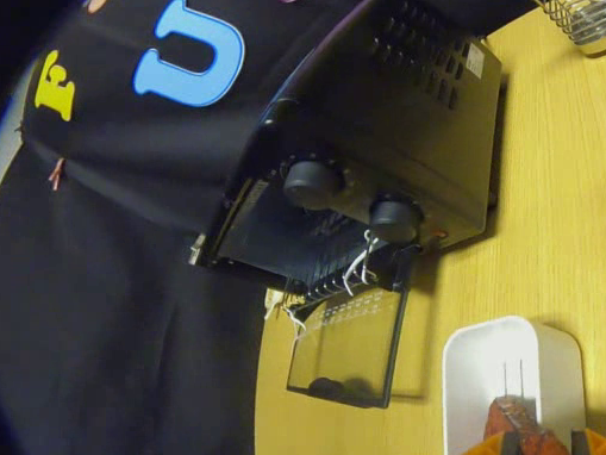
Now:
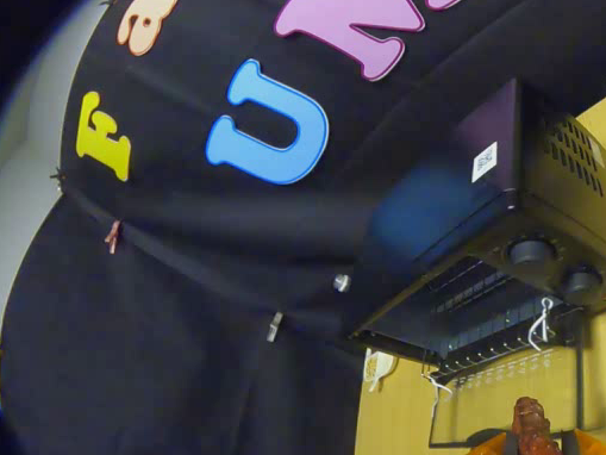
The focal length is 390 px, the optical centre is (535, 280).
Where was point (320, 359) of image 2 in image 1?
[233, 281]
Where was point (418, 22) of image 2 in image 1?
out of view
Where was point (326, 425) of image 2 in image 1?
[242, 354]
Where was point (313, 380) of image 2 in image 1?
[230, 307]
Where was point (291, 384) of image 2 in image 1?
[209, 311]
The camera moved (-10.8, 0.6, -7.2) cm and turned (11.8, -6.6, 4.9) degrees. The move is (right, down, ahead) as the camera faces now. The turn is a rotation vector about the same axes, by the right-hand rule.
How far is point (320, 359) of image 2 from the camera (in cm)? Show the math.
Match in image 1: (233, 281)
Lens distortion: too large to triangulate
Depth ≈ 109.6 cm
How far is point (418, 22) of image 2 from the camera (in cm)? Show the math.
Match in image 1: out of view, so can't triangulate
Depth ≈ 52.0 cm
